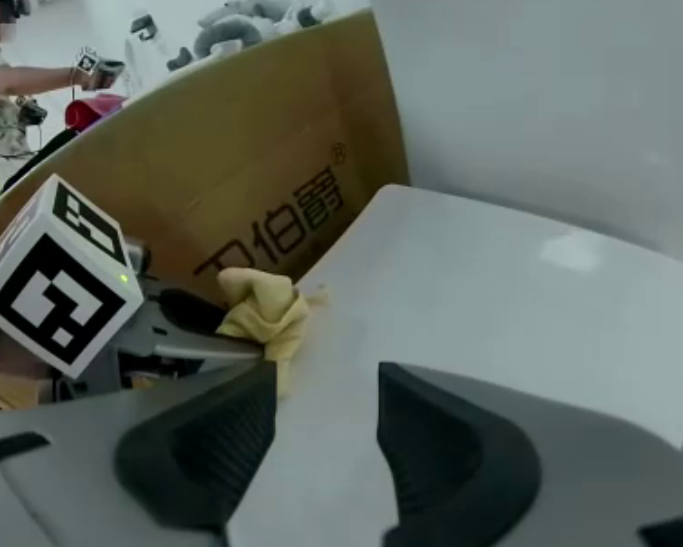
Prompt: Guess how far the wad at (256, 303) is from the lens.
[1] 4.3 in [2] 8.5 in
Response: 2

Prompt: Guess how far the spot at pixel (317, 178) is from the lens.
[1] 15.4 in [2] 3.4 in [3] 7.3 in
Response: 1

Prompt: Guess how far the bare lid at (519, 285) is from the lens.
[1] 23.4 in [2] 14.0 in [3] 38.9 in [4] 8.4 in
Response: 4

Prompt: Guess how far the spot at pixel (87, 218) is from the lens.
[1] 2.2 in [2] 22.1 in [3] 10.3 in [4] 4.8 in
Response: 4

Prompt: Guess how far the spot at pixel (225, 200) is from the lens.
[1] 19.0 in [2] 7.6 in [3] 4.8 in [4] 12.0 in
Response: 4

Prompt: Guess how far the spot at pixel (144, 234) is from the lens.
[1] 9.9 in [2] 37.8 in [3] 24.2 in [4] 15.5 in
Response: 1

